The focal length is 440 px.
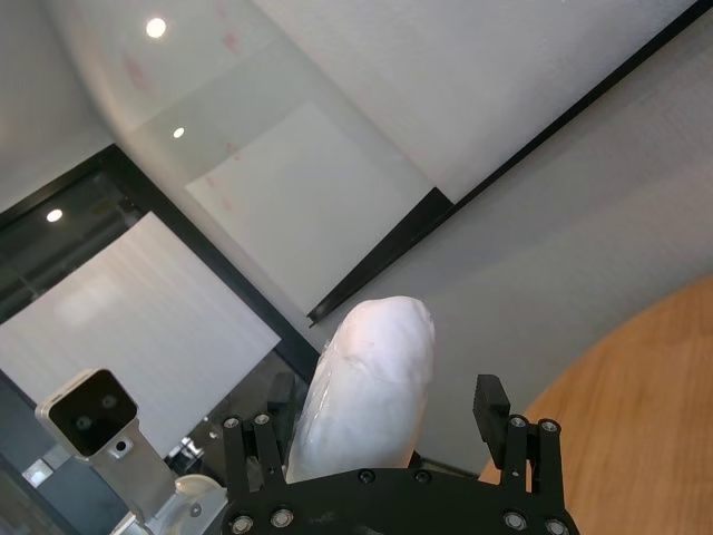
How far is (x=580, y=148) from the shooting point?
0.529m

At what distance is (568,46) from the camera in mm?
443

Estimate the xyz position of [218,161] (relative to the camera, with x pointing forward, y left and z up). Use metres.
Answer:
(1.413, 0.444, 0.351)

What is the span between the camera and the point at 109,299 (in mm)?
2220

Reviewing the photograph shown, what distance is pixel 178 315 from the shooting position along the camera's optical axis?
7.478ft

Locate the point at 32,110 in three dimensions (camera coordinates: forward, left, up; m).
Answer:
(1.978, 1.472, 0.724)

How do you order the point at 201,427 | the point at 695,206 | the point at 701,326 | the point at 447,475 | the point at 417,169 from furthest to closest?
the point at 201,427 > the point at 417,169 > the point at 695,206 > the point at 701,326 > the point at 447,475

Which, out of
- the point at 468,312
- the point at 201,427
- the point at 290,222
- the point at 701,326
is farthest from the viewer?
the point at 201,427

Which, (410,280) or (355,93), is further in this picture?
(410,280)

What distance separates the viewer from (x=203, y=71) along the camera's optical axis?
107.2 cm

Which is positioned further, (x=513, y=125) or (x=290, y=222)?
(x=290, y=222)

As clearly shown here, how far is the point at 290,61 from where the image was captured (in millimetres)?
800

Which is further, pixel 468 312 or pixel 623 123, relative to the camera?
pixel 468 312

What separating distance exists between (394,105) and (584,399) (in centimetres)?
47.9

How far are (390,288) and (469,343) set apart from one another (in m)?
0.249

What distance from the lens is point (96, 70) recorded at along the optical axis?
1.666 meters

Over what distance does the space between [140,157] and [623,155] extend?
2.134m

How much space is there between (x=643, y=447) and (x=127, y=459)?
16.44 inches

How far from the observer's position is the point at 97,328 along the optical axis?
2.172 meters

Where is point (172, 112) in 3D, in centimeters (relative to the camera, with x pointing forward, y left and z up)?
(141.3, 59.7, 51.2)

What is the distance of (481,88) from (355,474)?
0.536 metres

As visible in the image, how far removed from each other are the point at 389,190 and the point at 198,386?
1.784 metres

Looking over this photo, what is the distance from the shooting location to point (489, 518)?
103mm
